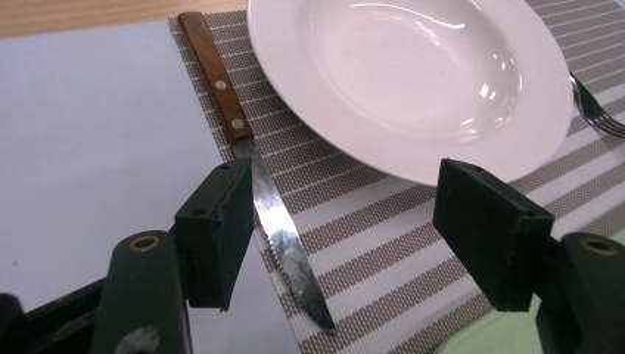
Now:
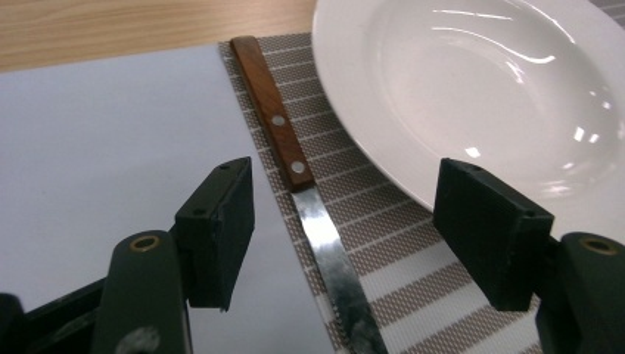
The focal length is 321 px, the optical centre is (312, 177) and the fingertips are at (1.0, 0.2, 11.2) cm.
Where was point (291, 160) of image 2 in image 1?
[232, 118]
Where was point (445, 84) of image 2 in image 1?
[371, 52]
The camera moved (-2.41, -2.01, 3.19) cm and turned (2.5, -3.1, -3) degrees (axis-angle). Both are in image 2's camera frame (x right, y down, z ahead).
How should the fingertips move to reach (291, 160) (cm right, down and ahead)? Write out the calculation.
Same point in image 1: (232, 118)
Lens distortion: small
Without the rotation = (232, 118) rotated by (-2.5, 3.1, 3) degrees = (253, 129)
Shift in x = 253 - 291 = -38 px
Pixels from centre = 253 - 312 = -59 px
Depth = (focal length × move right - pixels from centre × move ahead) / shift = (321 × (-2.41) - (-59) × 3.19) / (-38) = (-773.61 - (-188.21)) / (-38) = -585.4 / (-38) = 15.4 cm
Right of the camera = (x - centre x) × depth / focal length = (291 - 312) × 15.4 / 321 = -1.0 cm
Down from the camera = (y - centre y) × depth / focal length = (160 - 177) × 15.4 / 321 = -0.8 cm
From the fingertips = (right, down, depth) - fingertips = (-1.0, -0.8, 15.4) - (1.0, 0.2, 11.2) = (-2.0, -1.0, 4.2) cm
Between the fingers? no
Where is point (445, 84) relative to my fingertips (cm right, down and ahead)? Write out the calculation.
Same point in image 1: (371, 52)
Lens distortion: small
Without the rotation = (371, 52) rotated by (-2.5, 3.1, 3) degrees = (394, 70)
Shift in x = 394 - 445 = -51 px
Pixels from centre = 394 - 312 = 82 px
Depth = (focal length × move right - pixels from centre × move ahead) / shift = (321 × (-2.41) - 82 × 3.19) / (-51) = (-773.61 - 261.58) / (-51) = -1035.19 / (-51) = 20.3 cm
Right of the camera = (x - centre x) × depth / focal length = (445 - 312) × 20.3 / 321 = 8.4 cm
Down from the camera = (y - centre y) × depth / focal length = (84 - 177) × 20.3 / 321 = -5.9 cm
From the fingertips = (right, down, depth) - fingertips = (8.4, -5.9, 20.3) - (1.0, 0.2, 11.2) = (7.4, -6.1, 9.1) cm
Between the fingers? no
